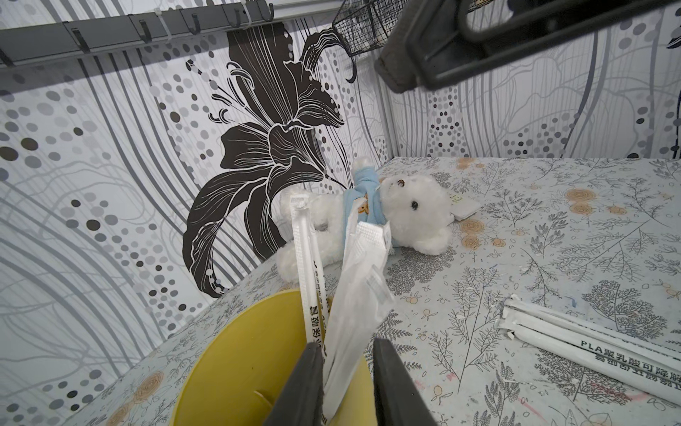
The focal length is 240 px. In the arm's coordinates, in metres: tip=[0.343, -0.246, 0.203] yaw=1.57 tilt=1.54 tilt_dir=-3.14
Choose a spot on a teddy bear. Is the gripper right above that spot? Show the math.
Teddy bear: pixel (411, 209)
Going straight down, the gripper lands at: (347, 355)
Offset right in the picture ≈ 0.079 m
Offset up in the picture ≈ 0.269 m
Picture right, in the arm's axes = (cos(yaw), sin(yaw)) = (cos(1.57), sin(1.57)) = (0.001, 1.000)
Picture up, in the arm's axes = (-sin(yaw), cos(yaw)) = (-1.000, 0.001)
Move = offset right · picture right + offset up · picture up = 0.079 · (0.001, 1.000) + 0.269 · (-1.000, 0.001) = (-0.269, 0.079) m
Goal = tip + move = (0.343, -0.246) + (-0.269, 0.079) = (0.074, -0.167) m
Distance to move = √((-0.269)² + 0.079²) = 0.280 m
Lined up (within 0.02 m)? 0.280 ≥ 0.02, so no
